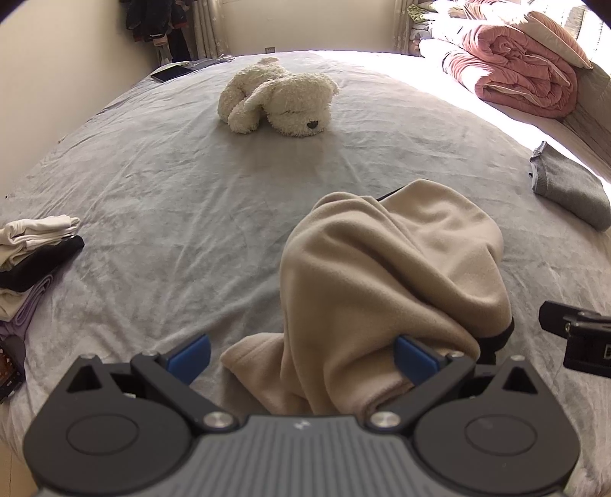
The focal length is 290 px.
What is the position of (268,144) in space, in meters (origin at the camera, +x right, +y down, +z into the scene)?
(-0.055, -0.213, 0.455)

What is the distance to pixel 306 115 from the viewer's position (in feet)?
1.472

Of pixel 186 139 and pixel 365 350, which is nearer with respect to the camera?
pixel 365 350

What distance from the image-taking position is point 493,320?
148 millimetres

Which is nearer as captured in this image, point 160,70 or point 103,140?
point 103,140

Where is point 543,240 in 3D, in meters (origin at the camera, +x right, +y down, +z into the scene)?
(0.346, -0.041, 0.296)

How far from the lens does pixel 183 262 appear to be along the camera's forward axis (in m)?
0.302

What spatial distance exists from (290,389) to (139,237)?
0.899ft

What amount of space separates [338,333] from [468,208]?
7.80 inches

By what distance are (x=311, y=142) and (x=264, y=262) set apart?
27.0cm

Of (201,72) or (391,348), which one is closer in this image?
(391,348)

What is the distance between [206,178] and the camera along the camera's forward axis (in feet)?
1.326

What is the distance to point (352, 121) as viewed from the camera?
511 mm

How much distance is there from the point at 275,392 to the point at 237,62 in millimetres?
1392

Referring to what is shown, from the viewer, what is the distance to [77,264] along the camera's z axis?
0.311m

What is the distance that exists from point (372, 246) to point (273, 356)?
0.112 metres

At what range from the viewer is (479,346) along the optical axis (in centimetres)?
15.4

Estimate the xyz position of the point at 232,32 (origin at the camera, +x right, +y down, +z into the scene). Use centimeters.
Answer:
(-58.2, -200.6, 174.8)

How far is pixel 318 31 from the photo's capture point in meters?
1.733

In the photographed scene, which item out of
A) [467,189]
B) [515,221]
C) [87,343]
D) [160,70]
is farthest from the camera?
[160,70]

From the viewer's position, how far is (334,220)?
17.9 cm

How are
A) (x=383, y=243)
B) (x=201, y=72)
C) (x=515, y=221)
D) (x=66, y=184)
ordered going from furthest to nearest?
(x=201, y=72), (x=66, y=184), (x=515, y=221), (x=383, y=243)

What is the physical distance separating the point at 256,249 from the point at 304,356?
163mm
